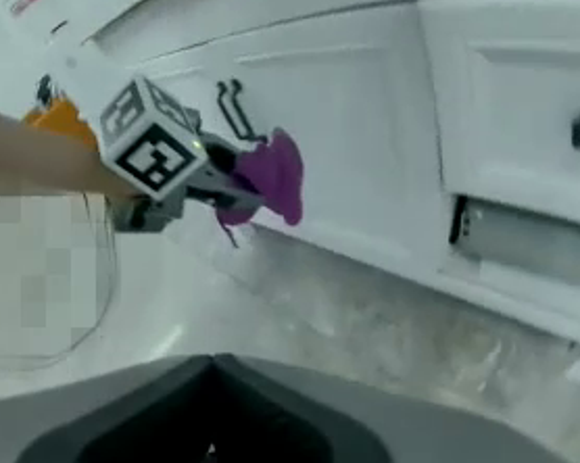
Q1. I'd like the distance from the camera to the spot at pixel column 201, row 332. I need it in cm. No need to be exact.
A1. ~87 centimeters.

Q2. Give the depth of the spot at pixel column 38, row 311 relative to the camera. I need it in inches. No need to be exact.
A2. ~45 inches.

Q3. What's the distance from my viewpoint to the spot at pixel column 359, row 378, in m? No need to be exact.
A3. ~0.67 meters.

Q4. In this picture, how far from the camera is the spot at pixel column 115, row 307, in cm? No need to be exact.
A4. ~103 centimeters.

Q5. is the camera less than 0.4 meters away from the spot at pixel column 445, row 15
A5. Yes.

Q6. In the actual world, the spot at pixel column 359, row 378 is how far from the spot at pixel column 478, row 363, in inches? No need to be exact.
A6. ~10 inches.

